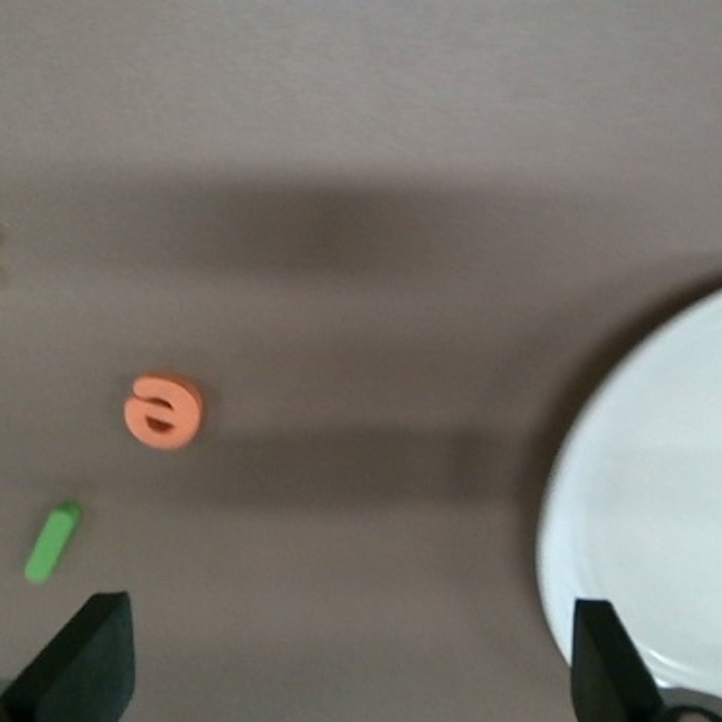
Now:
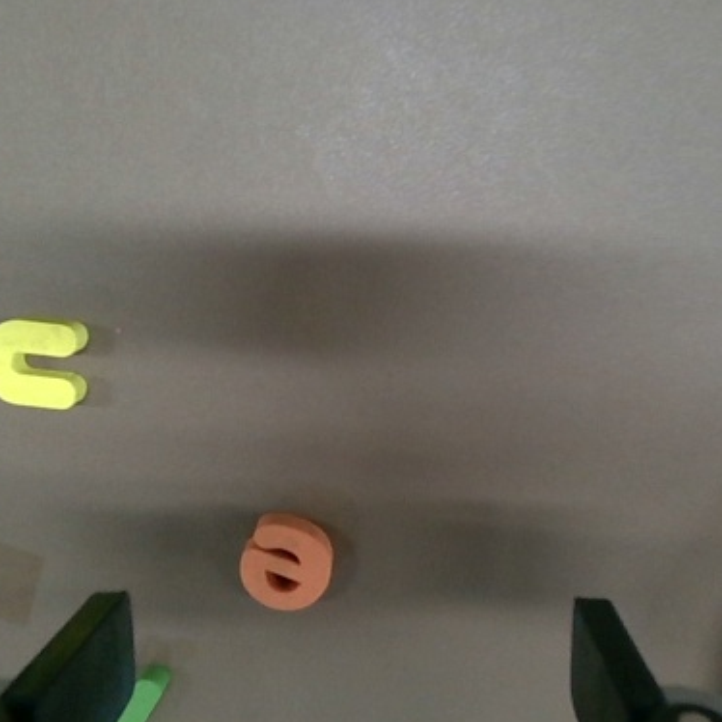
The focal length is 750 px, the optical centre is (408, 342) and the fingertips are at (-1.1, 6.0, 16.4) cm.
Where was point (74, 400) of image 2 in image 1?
out of view
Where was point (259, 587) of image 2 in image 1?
[140, 429]
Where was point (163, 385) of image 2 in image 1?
[49, 269]
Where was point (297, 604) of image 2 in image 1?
[173, 443]
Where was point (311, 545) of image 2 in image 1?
[182, 394]
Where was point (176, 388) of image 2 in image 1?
[61, 271]
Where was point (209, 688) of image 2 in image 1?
[112, 517]
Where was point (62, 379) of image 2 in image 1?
out of view
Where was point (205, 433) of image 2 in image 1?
[88, 306]
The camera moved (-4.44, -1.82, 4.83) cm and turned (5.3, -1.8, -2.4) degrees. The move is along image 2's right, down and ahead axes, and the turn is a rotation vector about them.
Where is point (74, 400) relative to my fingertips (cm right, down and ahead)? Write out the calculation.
In image 1: out of view, so can't triangulate
Depth by eye ≈ 19.8 cm
Right of the camera = (x − centre x) × depth / focal length = (74 − 408) × 19.8 / 750 = -8.8 cm
Down from the camera = (y − centre y) × depth / focal length = (400 − 342) × 19.8 / 750 = 1.5 cm
From the fingertips = (right, down, depth) − fingertips = (-8.8, 1.5, 19.8) − (-1.1, 6.0, 16.4) = (-7.7, -4.5, 3.4) cm
Between the fingers? no
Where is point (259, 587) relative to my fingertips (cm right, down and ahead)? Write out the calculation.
In image 1: (140, 429)
Lens distortion: small
With the camera's turn undone = (140, 429) rotated by (-5.3, 1.8, 2.4) degrees = (158, 488)
Parallax in x = 158 − 259 = -101 px
Pixels from centre = 158 − 408 = -250 px
Depth = (focal length × move right − pixels from centre × move ahead) / parallax = (750 × (-4.44) − (-250) × 4.83) / (-101) = (-3330 − (-1207.5)) / (-101) = -2122.5 / (-101) = 21.0 cm
Right of the camera = (x − centre x) × depth / focal length = (259 − 408) × 21.0 / 750 = -4.2 cm
Down from the camera = (y − centre y) × depth / focal length = (587 − 342) × 21.0 / 750 = 6.9 cm
From the fingertips = (right, down, depth) − fingertips = (-4.2, 6.9, 21.0) − (-1.1, 6.0, 16.4) = (-3.1, 0.9, 4.6) cm
Between the fingers? no
